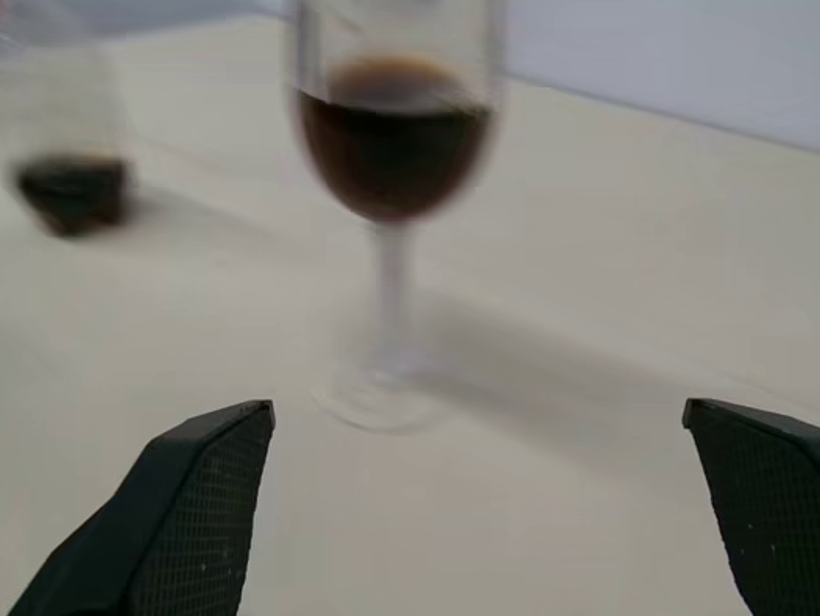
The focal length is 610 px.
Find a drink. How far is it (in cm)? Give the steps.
Position in the image: (77, 194)
Opposite edges: (71, 155), (71, 234)
Span in the image = 234 − 155 = 79 px
Real span ≈ 4.7 cm
Distance from the camera = focal length × real span / span in the image = 610 × 4.7 / 79 = 36.3 cm
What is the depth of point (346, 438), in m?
0.263
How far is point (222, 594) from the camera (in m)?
0.078
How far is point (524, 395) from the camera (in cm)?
29.2
